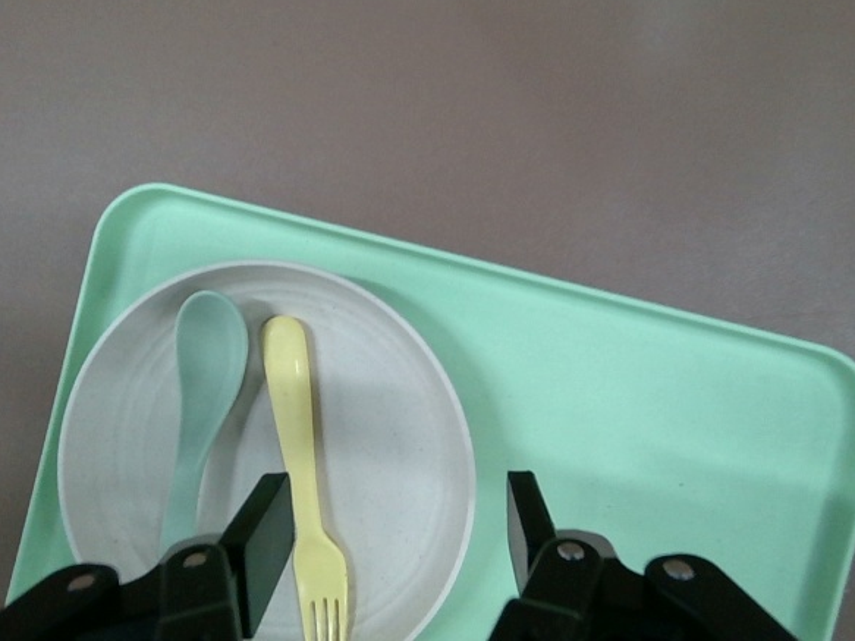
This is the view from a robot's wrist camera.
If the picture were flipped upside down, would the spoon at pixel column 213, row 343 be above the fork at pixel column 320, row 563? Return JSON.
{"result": "no"}
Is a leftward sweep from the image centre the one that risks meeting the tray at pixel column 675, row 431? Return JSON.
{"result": "no"}
